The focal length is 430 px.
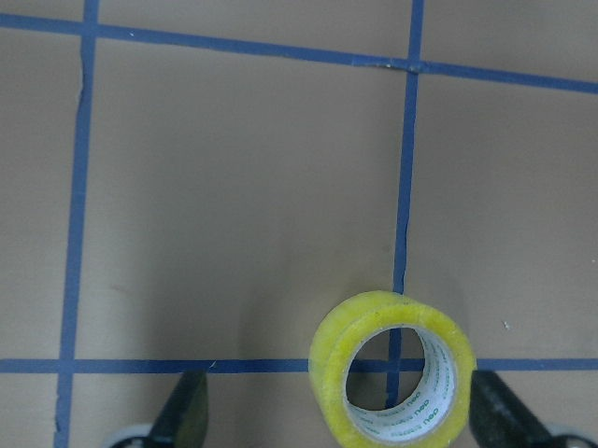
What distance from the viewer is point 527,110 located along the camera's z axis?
36.1 cm

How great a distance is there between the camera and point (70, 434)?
0.30m

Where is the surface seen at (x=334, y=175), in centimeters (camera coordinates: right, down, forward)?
(2.5, -3.9, 33.6)

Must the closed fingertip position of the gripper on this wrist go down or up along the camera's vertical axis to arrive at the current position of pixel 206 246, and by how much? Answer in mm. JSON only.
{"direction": "up", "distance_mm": 42}

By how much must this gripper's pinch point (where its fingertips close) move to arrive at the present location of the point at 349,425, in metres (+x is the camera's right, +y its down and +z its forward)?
(0.020, 0.075, 0.127)

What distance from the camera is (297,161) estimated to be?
331 mm

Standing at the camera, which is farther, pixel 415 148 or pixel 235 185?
pixel 415 148

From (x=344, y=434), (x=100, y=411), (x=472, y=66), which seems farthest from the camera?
(x=472, y=66)

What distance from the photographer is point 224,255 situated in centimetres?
32.3

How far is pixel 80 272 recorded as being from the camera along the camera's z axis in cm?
30.7

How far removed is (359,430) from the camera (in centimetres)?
29.0

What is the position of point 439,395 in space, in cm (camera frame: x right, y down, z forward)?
(10.0, 12.3, 31.4)

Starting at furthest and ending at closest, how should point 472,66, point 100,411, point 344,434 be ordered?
point 472,66 > point 100,411 > point 344,434

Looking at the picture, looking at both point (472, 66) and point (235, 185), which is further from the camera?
point (472, 66)

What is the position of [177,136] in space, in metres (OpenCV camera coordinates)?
(-0.091, -0.065, 0.317)

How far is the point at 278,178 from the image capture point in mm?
329

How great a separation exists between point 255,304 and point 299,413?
92mm

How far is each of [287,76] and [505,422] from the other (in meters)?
0.28

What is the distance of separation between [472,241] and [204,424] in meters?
0.28

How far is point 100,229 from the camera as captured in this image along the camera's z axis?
0.31m

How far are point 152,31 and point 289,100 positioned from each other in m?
0.11

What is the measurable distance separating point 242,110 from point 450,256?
201mm

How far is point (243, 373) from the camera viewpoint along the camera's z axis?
0.33 metres

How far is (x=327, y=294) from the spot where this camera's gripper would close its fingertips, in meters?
0.18

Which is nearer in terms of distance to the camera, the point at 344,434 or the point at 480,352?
the point at 344,434

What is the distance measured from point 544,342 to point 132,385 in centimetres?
33.2

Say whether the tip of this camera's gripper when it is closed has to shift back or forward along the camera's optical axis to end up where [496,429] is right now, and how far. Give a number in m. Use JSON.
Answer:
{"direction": "back", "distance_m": 0.036}
